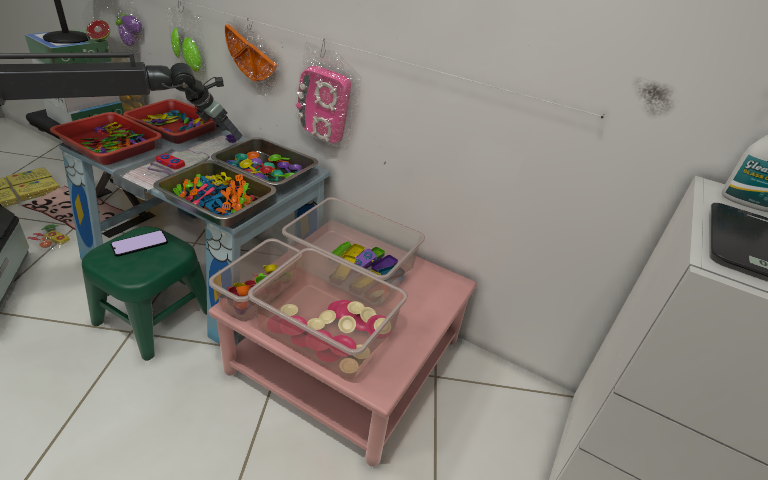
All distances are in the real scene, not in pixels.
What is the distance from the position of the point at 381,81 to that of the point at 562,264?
2.416 feet

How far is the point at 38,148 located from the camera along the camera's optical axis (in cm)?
244.0

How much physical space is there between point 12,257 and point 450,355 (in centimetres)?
152.3

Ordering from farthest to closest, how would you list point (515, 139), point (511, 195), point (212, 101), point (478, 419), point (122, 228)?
1. point (122, 228)
2. point (212, 101)
3. point (478, 419)
4. point (511, 195)
5. point (515, 139)

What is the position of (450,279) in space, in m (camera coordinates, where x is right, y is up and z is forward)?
(0.212, -0.126, 1.516)

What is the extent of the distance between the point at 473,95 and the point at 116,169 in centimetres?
110.2

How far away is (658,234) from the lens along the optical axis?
1.177 m

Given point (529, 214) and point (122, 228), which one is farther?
point (122, 228)

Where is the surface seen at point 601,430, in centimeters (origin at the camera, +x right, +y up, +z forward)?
(46.3, -40.6, 101.0)

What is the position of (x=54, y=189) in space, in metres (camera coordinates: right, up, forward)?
(-1.479, 0.227, 2.131)

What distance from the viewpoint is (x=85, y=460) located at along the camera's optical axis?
1.201m

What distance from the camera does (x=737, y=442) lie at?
0.864m

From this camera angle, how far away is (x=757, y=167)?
929 millimetres

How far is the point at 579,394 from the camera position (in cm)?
141.6

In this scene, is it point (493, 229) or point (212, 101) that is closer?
point (493, 229)

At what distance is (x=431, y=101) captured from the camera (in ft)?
4.328

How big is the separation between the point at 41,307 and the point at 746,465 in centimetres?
196.1

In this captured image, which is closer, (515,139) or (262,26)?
(515,139)

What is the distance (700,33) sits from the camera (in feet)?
3.131

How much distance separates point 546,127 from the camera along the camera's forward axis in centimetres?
119.4

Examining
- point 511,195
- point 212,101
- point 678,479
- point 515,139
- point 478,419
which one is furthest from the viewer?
point 212,101

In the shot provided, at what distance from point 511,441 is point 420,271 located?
566mm

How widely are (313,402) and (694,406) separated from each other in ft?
2.970
